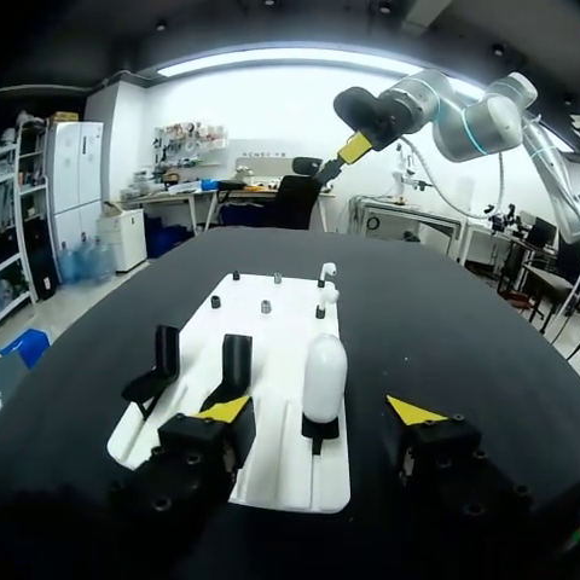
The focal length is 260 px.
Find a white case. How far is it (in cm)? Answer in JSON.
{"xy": [323, 372], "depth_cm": 12.9}
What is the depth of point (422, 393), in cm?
20.2
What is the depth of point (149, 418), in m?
0.134
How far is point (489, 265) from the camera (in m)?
3.071
